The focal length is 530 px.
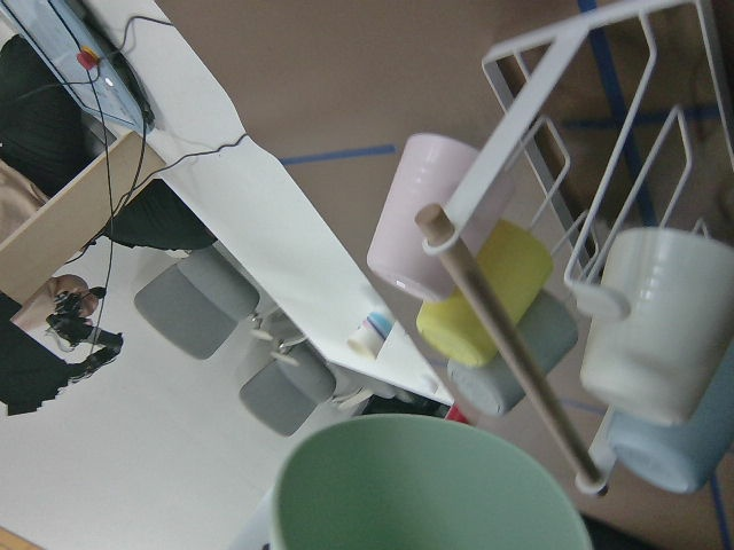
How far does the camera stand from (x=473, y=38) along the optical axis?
34.9 cm

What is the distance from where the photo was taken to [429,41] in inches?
14.82

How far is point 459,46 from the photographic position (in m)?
0.36

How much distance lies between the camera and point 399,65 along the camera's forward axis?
0.41 meters

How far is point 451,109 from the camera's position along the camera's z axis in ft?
1.33
